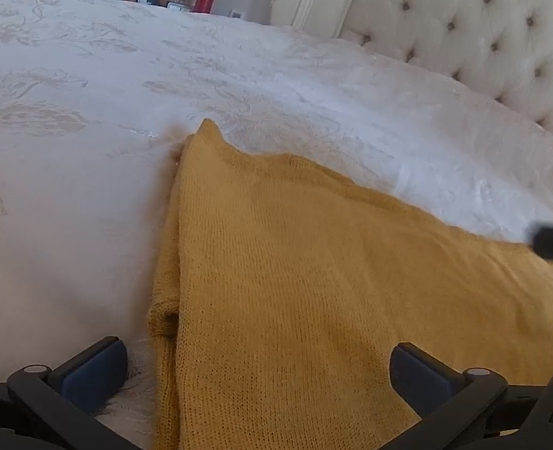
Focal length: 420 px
Judging by depth only, is point 125,71 nearer to the viewer than point 137,322? Reply YES or NO.
NO

Farther one, point 549,4 or point 27,400? Tell me briefly.
Farther: point 549,4

How far is point 43,15 from me, looking through this camera? Measure in cm. Tell me briefly.
Roughly 41 cm from the viewpoint.

Point 295,25: more than 270 cm from the lens or not? Reply YES or NO.
NO

